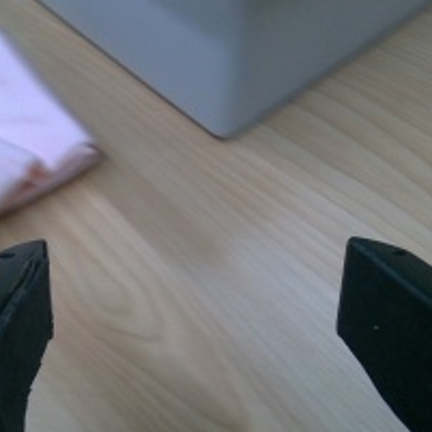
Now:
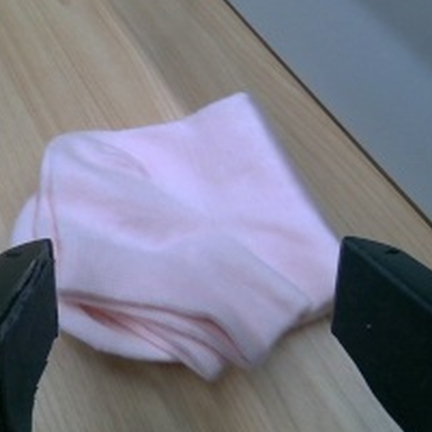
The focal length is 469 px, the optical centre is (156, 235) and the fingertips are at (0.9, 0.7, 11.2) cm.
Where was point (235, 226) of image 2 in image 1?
out of view
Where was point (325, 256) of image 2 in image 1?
[61, 129]
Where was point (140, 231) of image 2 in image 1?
out of view
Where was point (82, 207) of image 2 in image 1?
out of view
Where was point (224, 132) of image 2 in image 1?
out of view
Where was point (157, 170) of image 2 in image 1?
out of view
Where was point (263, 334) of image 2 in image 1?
out of view
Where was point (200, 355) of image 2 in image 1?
out of view
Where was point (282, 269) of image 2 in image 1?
[26, 144]
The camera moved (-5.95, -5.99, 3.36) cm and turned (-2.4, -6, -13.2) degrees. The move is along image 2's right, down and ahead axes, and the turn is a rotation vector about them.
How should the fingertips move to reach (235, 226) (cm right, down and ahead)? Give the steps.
In image 1: out of view, so can't triangulate
Depth by eye ≈ 15.4 cm
Right of the camera = (x - centre x) × depth / focal length = (235 - 156) × 15.4 / 469 = 2.6 cm
Down from the camera = (y - centre y) × depth / focal length = (226 - 235) × 15.4 / 469 = -0.3 cm
Offset = (right, down, depth) - fingertips = (2.6, -0.3, 15.4) - (0.9, 0.7, 11.2) = (1.7, -1.0, 4.2) cm
Would the fingertips close on that exact spot? no
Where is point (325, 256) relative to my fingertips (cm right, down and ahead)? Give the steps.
In image 1: (61, 129)
Lens distortion: small
Without the rotation = (61, 129) rotated by (2.4, 6, 13.2) degrees = (139, 96)
Parallax in x = 139 - 325 = -186 px
Pixels from centre = 139 - 156 = -17 px
Depth = (focal length × move right - pixels from centre × move ahead) / parallax = (469 × (-5.95) - (-17) × 3.36) / (-186) = (-2790.55 - (-57.12)) / (-186) = -2733.43 / (-186) = 14.7 cm
Right of the camera = (x - centre x) × depth / focal length = (325 - 156) × 14.7 / 469 = 5.3 cm
Down from the camera = (y - centre y) × depth / focal length = (256 - 235) × 14.7 / 469 = 0.7 cm
Offset = (right, down, depth) - fingertips = (5.3, 0.7, 14.7) - (0.9, 0.7, 11.2) = (4.4, 0.0, 3.5) cm
Would the fingertips close on that exact spot? no
